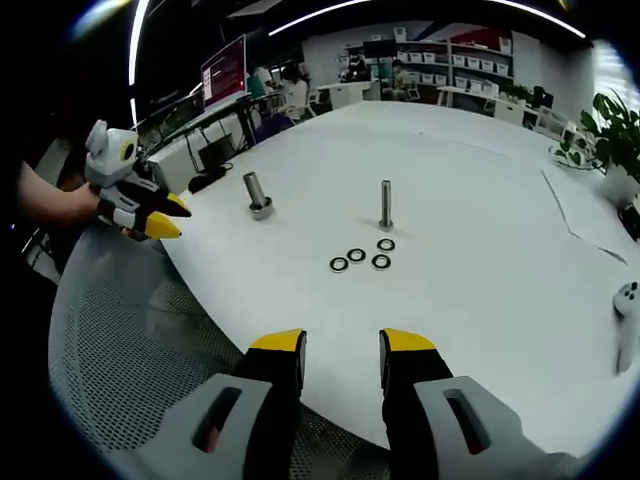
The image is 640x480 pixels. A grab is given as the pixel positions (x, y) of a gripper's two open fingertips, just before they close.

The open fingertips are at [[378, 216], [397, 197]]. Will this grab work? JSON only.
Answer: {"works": true}

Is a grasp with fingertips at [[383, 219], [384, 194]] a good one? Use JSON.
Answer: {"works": true}

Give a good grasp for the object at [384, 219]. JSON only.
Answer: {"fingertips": [[376, 206], [396, 205]]}

